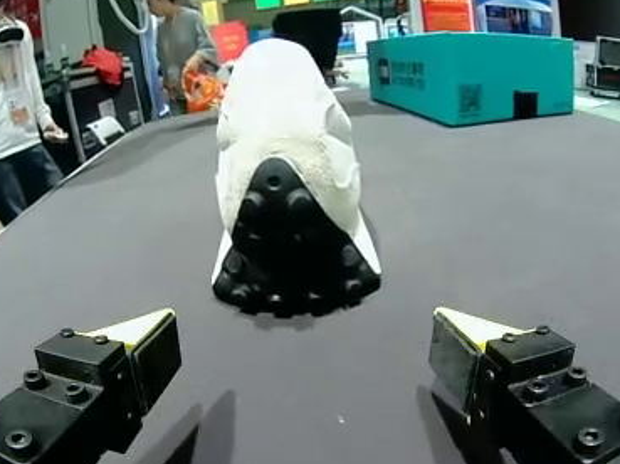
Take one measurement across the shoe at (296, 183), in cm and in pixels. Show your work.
Physical size ≈ 13.2 cm
Opposite edges: (296, 44), (296, 313)
Apparent size = 313 - 44 = 269 px
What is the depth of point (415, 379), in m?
0.122
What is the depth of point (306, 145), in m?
0.148
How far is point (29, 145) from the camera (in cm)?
119.5
